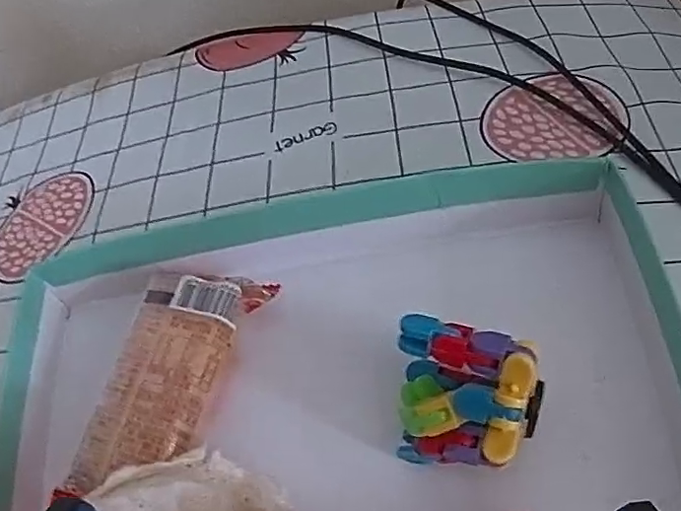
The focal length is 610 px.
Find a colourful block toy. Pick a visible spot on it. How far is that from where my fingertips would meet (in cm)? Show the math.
Where the fingertips would meet: pixel (353, 489), depth ~ 12.9 cm
Colourful block toy: pixel (471, 393), depth ~ 15.4 cm
Forward = object depth - fingertip depth = 15.4 - 12.9 = 2.5 cm
Right of the fingertips ~ 3.1 cm
Down from the fingertips ~ -1.8 cm
Straight-line distance = sqrt(forward**2 + right**2 + down**2) = sqrt(2.5**2 + 3.1**2 + (-1.8)**2) = 4.4 cm
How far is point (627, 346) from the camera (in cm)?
18.7
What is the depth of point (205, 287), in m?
0.200
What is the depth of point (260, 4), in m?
0.373
